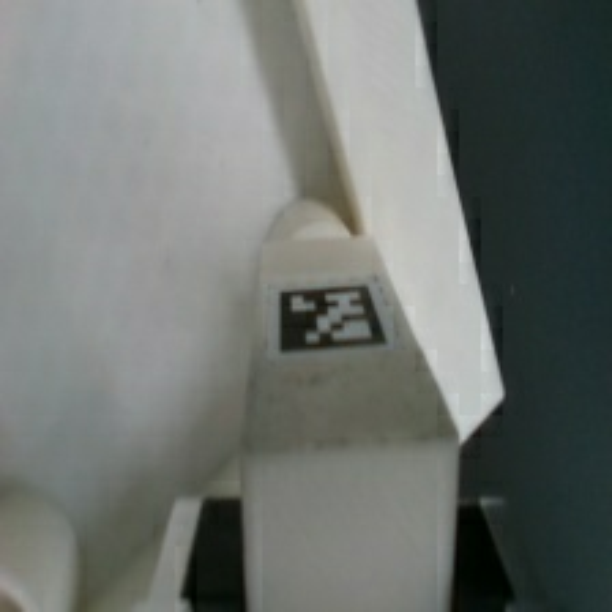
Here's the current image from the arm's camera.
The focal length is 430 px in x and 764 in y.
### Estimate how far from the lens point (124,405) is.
Maybe 15.0 centimeters.

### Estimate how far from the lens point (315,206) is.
Maybe 13.9 centimeters.

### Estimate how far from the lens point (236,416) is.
Maybe 15.5 centimeters.

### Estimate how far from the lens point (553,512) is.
Maybe 18.5 centimeters.

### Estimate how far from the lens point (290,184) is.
Maybe 14.5 centimeters.

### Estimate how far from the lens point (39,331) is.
Maybe 14.3 centimeters.

